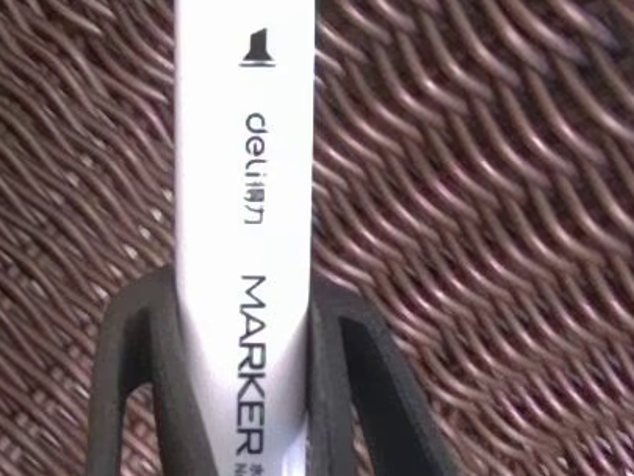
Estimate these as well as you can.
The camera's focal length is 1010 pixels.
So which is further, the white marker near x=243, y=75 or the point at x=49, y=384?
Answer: The point at x=49, y=384.
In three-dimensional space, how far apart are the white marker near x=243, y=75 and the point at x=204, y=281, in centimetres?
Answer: 2.4 centimetres.
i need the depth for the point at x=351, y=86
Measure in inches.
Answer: 8.2 inches.
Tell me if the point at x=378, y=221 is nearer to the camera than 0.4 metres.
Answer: Yes.
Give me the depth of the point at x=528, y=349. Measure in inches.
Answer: 9.5 inches.
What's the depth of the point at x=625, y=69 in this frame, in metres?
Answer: 0.180 metres.
